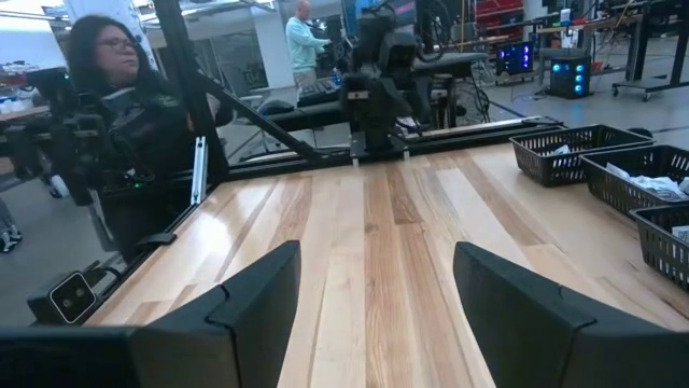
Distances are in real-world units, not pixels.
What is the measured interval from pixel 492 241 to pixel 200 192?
50.1cm

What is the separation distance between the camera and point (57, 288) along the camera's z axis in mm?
361

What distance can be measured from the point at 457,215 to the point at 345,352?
256mm

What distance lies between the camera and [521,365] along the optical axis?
73 mm

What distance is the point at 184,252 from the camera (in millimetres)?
474

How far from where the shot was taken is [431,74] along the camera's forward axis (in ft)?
1.85

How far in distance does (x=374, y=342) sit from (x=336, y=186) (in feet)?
1.16

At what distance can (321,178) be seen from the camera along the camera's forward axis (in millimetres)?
667

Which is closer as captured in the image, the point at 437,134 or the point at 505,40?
the point at 437,134

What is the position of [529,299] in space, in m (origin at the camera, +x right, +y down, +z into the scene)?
(0.037, 0.021, 0.070)

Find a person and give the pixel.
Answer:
(118, 119)

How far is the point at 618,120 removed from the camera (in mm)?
2925

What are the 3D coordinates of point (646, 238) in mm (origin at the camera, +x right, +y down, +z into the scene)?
(274, 40, 316)

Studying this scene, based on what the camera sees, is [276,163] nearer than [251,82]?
Yes

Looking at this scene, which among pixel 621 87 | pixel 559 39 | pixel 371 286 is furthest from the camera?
pixel 559 39

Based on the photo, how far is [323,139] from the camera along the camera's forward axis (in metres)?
0.96

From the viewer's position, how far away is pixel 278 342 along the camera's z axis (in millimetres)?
84

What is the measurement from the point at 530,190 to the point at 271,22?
412.2cm
